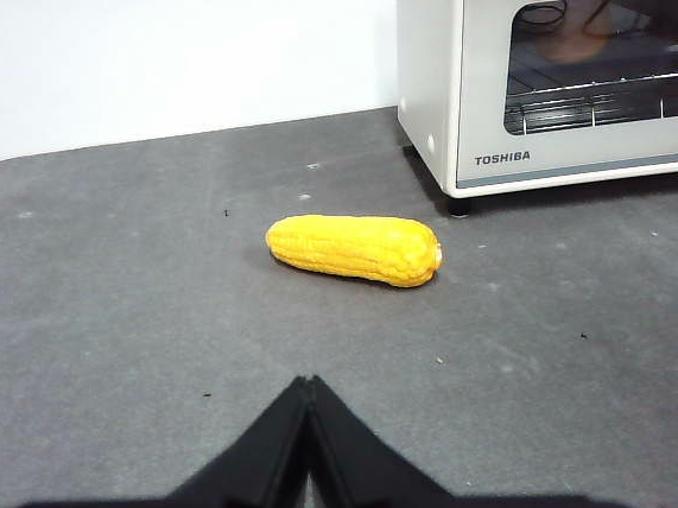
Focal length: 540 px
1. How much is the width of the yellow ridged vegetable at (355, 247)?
roughly 4.3 centimeters
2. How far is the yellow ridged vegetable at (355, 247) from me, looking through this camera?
roughly 36.7 centimeters
